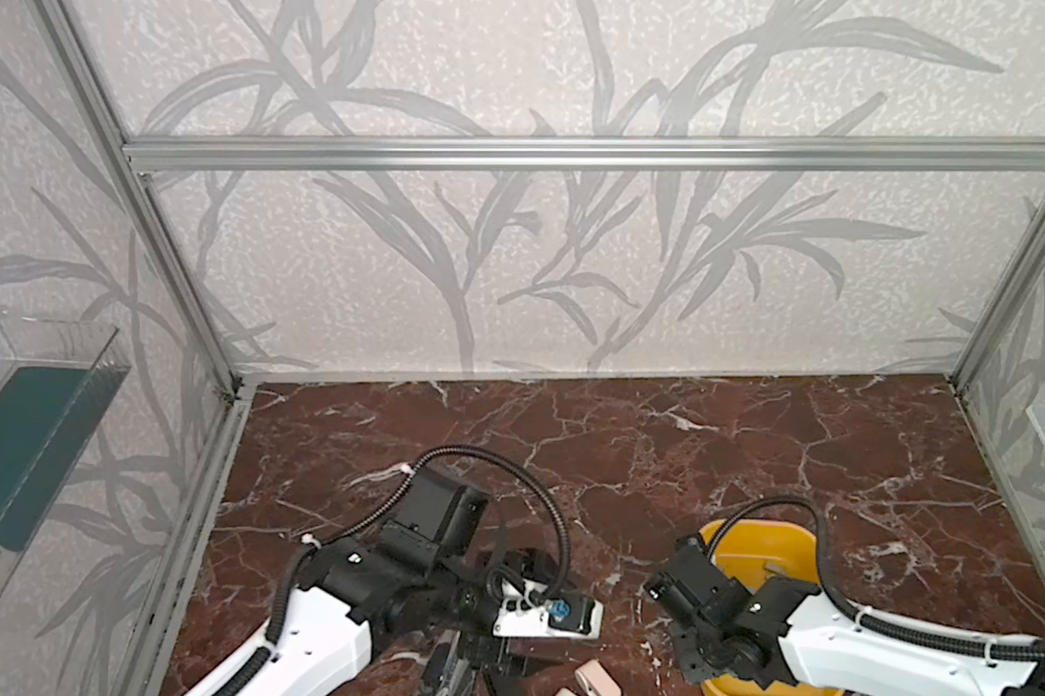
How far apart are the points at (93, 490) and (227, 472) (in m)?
0.202
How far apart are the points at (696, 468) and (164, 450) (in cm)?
76.8
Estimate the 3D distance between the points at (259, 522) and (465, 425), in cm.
32.2
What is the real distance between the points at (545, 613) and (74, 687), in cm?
63.3
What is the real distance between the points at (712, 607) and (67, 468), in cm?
60.1
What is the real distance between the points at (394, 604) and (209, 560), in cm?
58.8
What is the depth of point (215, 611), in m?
0.984
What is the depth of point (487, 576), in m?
0.662
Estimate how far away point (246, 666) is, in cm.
48.7
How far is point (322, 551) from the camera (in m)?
0.590
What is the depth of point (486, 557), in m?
0.728
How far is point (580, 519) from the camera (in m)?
1.073
